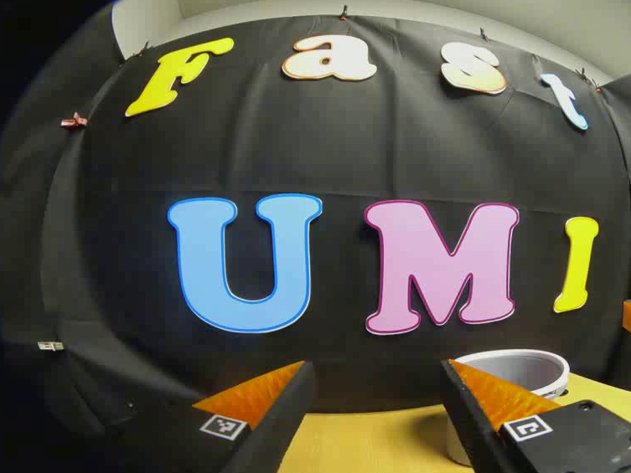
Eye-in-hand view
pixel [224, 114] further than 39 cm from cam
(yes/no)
yes
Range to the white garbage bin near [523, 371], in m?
0.300 m
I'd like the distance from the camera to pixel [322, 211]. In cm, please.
47.7 cm
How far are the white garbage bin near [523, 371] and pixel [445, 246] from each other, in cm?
30.9 cm
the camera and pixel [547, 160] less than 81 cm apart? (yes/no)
yes
